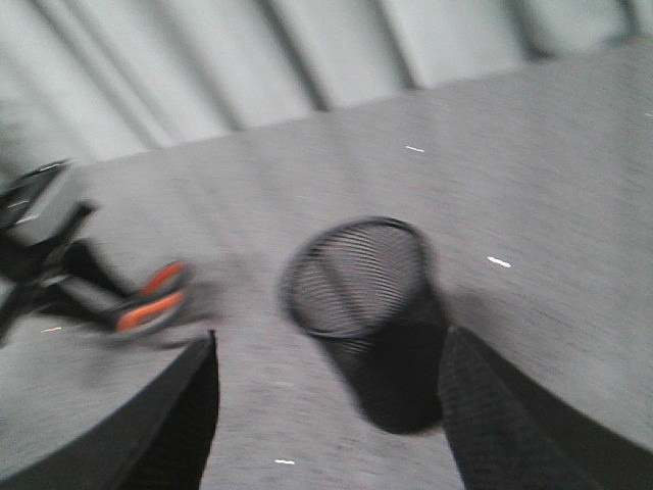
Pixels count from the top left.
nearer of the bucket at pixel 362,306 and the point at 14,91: bucket at pixel 362,306
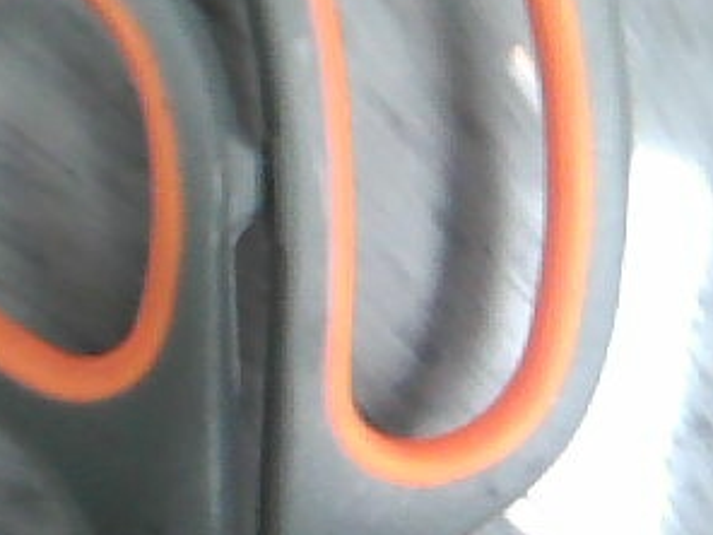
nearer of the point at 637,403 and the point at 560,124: point at 560,124
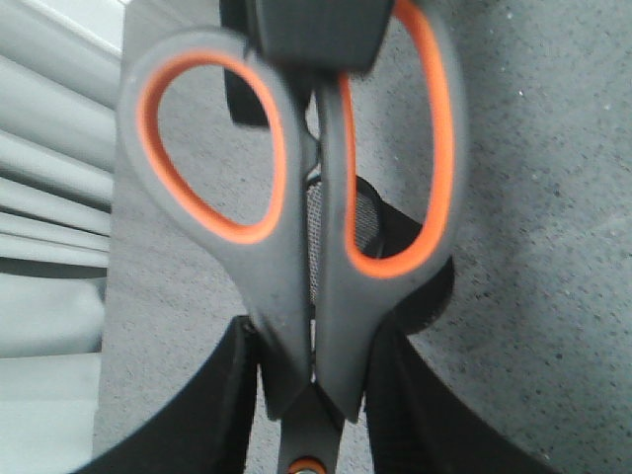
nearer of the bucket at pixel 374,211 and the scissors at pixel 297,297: scissors
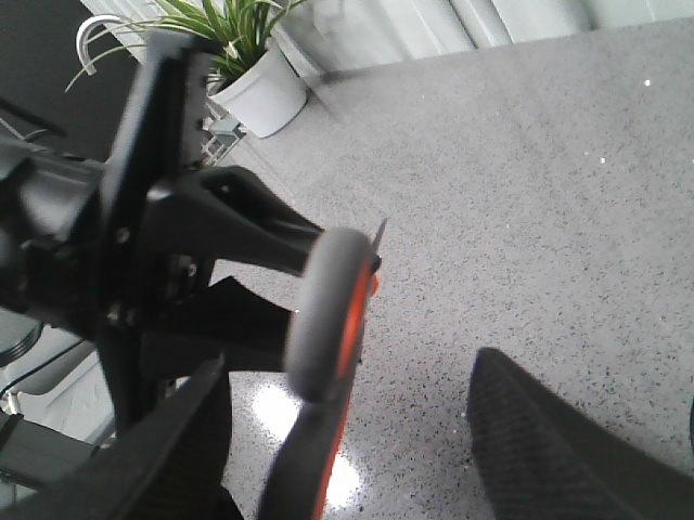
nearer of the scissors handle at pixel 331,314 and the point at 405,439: scissors handle at pixel 331,314
